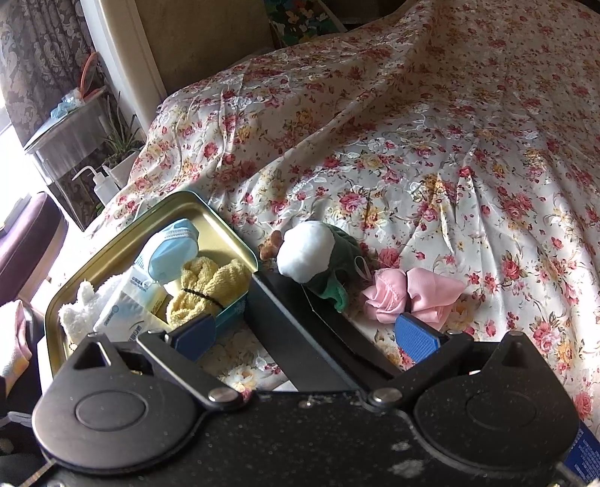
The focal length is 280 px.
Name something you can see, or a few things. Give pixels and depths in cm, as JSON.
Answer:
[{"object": "blue mask", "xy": [174, 248], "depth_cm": 25.7}, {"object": "green-and-white plush", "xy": [319, 258], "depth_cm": 22.8}, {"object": "floral cloth", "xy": [450, 149], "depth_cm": 33.4}, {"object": "yellow towel", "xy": [204, 288], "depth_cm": 24.6}, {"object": "plant", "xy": [120, 142], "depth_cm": 59.0}, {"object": "squeeze bottle", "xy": [101, 185], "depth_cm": 56.5}]

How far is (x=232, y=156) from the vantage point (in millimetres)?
355

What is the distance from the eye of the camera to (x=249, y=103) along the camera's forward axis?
0.362 m

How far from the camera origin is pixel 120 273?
1.053ft

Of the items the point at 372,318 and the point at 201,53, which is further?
the point at 201,53

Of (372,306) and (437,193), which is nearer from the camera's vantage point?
(372,306)

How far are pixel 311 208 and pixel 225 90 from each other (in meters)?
0.259

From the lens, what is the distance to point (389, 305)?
8.58 inches

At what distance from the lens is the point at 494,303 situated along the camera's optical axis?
217 millimetres

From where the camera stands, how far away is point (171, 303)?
234 millimetres

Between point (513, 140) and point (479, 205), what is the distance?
192 mm

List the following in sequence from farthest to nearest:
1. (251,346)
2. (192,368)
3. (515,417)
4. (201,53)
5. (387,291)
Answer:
(201,53)
(251,346)
(387,291)
(192,368)
(515,417)

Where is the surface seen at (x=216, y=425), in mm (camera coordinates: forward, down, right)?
(46, 36, -19)

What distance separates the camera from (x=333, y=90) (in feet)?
1.293

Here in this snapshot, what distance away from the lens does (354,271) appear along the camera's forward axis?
0.248m

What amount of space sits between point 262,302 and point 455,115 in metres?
0.430

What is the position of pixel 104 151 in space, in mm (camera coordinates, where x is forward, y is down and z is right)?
(725, -327, -692)

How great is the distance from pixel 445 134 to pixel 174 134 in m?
0.427
